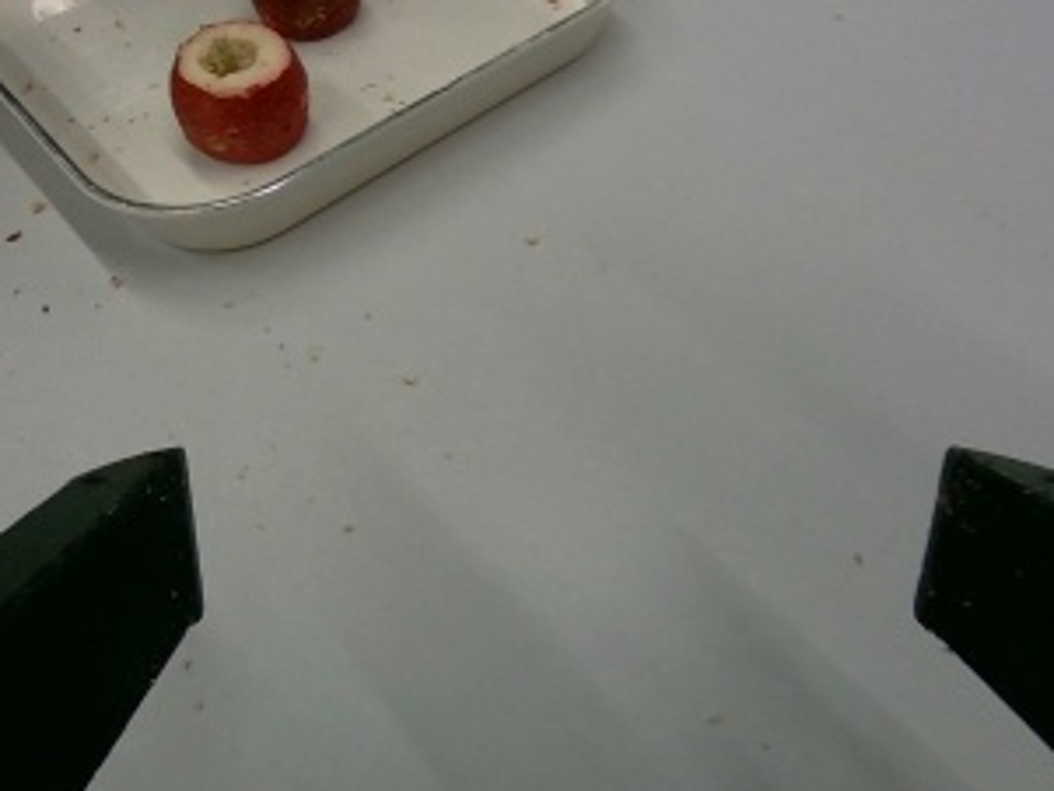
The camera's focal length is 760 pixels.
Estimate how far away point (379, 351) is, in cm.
15.3
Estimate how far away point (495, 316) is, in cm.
15.7
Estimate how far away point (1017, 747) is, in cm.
11.4
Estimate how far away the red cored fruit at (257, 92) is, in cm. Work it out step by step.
Actual span ≈ 2.8 cm
Endpoints: (173, 92), (306, 92)
Apparent span = 306 - 173 = 133 px
Depth = focal length × actual span / apparent span = 760 × 2.8 / 133 = 16.0 cm
